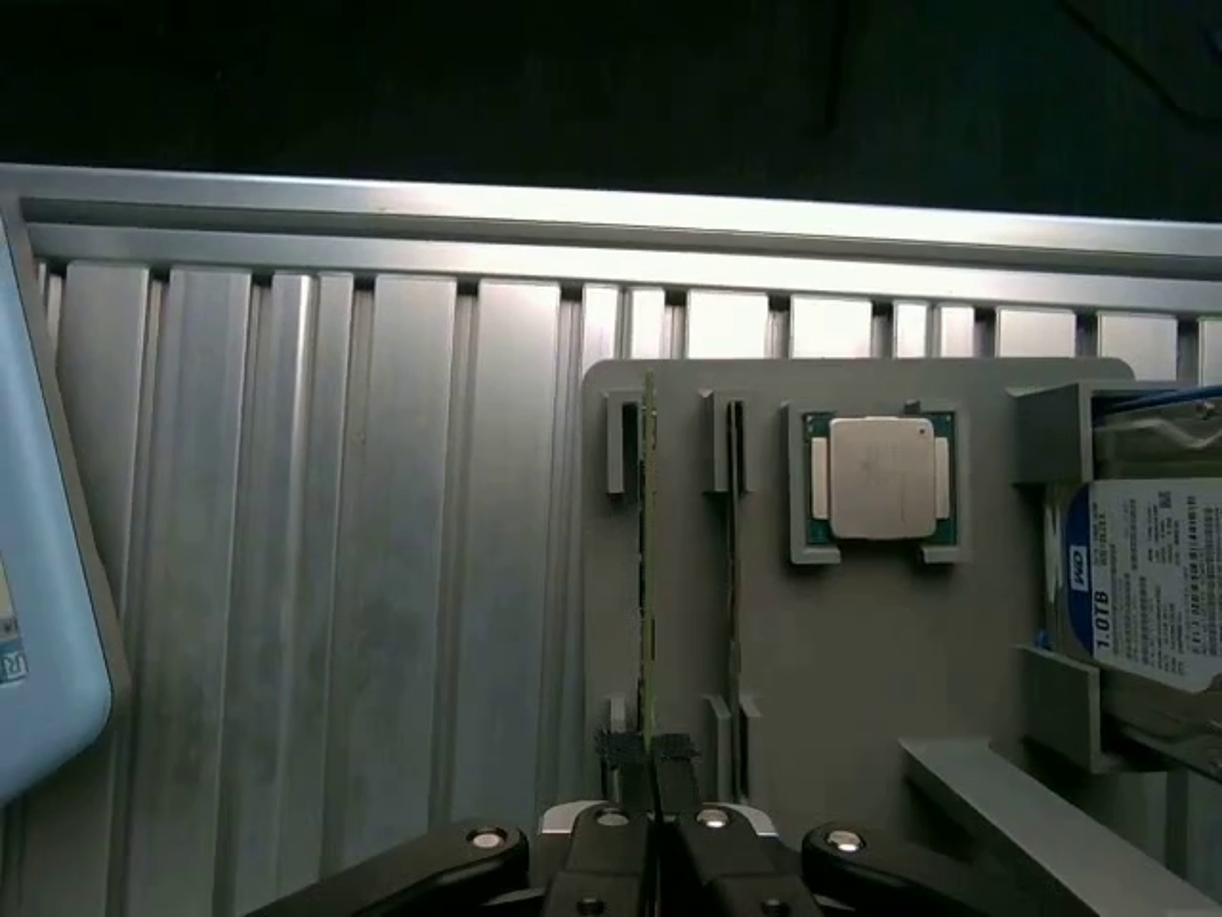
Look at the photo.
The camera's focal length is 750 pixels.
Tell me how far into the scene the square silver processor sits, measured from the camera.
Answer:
Around 0.265m.
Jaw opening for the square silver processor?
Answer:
Close to 0.038m.
